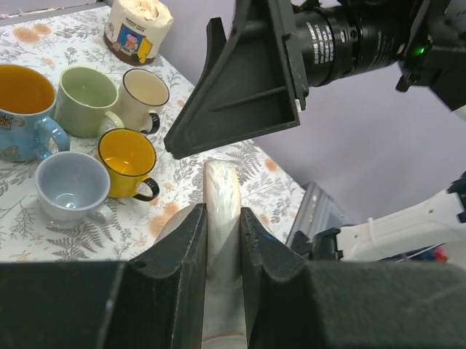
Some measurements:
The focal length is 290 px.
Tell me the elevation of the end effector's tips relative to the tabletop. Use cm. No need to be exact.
34
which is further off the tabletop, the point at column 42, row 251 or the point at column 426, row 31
point at column 426, row 31
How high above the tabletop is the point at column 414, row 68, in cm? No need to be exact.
42
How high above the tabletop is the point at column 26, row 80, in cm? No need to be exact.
10
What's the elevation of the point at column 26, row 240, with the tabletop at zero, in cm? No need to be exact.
0
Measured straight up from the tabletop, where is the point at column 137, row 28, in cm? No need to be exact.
9
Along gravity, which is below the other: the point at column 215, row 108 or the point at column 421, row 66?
point at column 215, row 108
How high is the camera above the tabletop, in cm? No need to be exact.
45
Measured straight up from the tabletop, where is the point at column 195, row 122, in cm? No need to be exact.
33
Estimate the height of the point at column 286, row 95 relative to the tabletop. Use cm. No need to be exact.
37
